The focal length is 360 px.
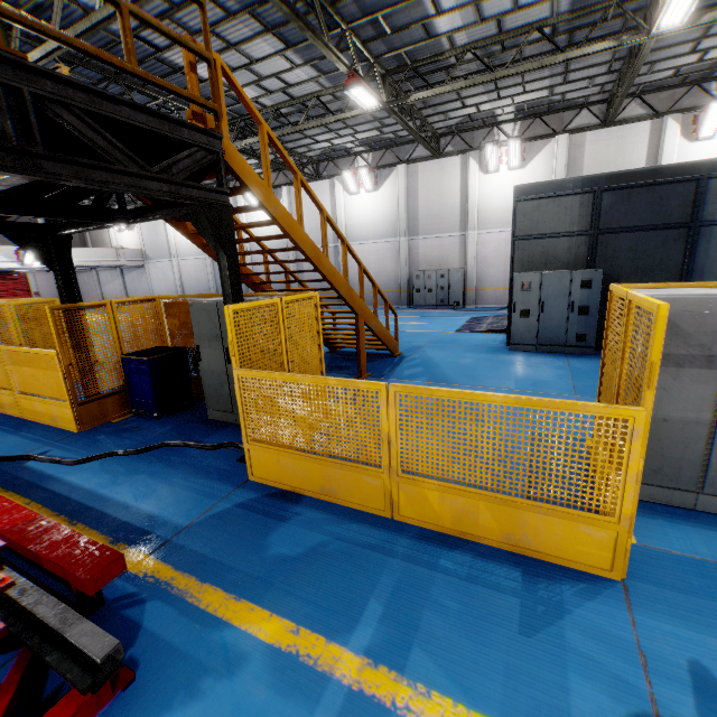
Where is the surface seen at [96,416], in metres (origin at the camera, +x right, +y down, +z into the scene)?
(-4.88, 1.08, 6.68)

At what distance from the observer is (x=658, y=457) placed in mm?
3678

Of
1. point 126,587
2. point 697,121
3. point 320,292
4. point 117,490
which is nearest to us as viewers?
point 126,587

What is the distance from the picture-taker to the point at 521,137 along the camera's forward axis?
55.0 feet

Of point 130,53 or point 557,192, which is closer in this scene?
point 130,53

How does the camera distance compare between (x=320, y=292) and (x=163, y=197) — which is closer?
(x=163, y=197)

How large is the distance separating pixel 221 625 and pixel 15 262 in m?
31.6

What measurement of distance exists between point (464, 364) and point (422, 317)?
8.70 meters

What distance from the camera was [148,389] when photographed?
6.71 m

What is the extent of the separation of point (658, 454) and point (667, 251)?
7.79 metres

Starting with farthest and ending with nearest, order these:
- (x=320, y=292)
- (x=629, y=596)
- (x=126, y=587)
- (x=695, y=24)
(x=320, y=292) → (x=695, y=24) → (x=126, y=587) → (x=629, y=596)

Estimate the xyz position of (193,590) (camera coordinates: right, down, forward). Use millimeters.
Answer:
(-1413, 1988, 3066)

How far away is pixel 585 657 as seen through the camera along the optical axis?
239cm

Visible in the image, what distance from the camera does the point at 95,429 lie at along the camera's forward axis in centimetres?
652

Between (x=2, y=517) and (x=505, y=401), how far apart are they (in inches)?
179

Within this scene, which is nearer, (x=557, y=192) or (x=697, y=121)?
(x=557, y=192)

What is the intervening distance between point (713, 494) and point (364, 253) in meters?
20.8

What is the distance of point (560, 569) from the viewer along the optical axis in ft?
10.1

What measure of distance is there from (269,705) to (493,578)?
1.89 meters

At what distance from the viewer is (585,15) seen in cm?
995

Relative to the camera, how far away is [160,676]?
2424mm

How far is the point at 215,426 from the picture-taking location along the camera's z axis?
638 centimetres

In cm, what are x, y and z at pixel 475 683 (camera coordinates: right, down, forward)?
(74, 207, 228)
